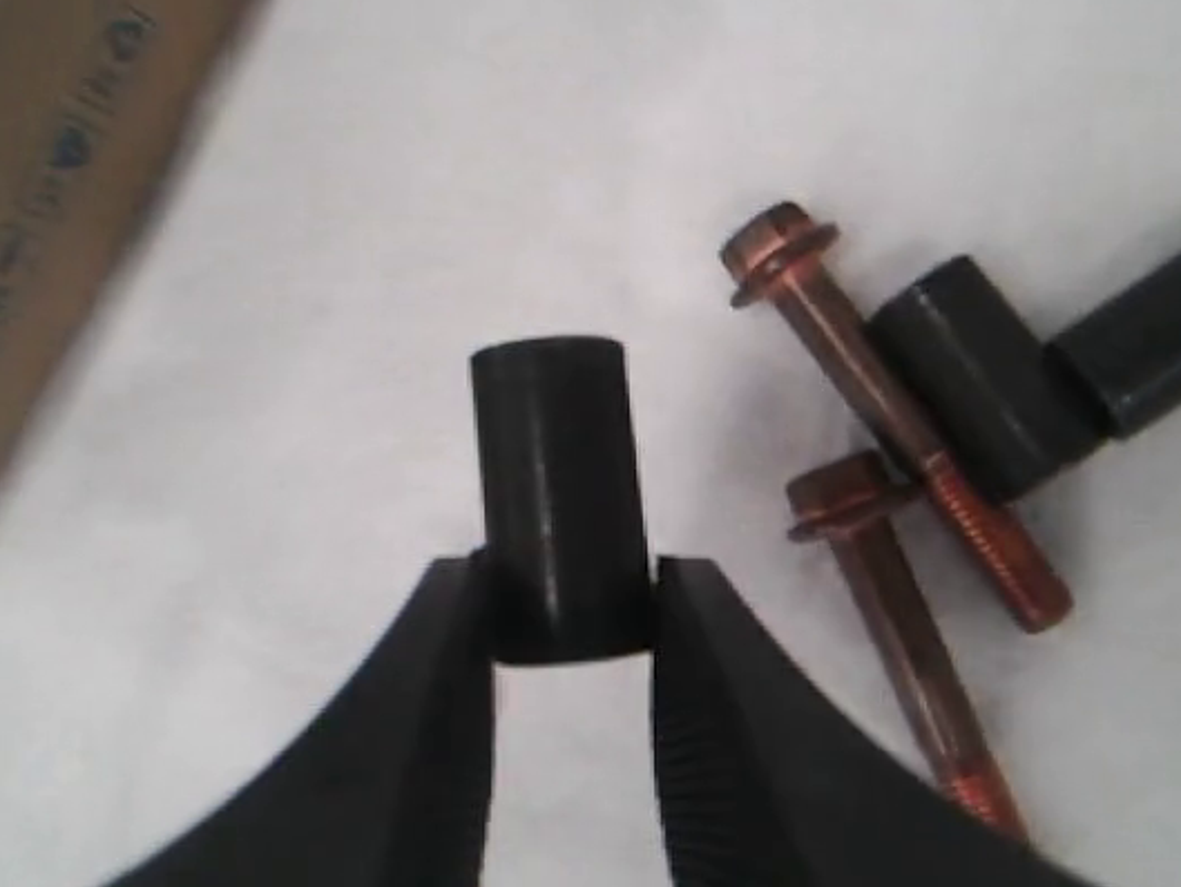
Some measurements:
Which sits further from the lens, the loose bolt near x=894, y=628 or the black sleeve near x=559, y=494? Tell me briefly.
The loose bolt is deeper.
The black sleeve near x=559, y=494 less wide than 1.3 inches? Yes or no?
yes
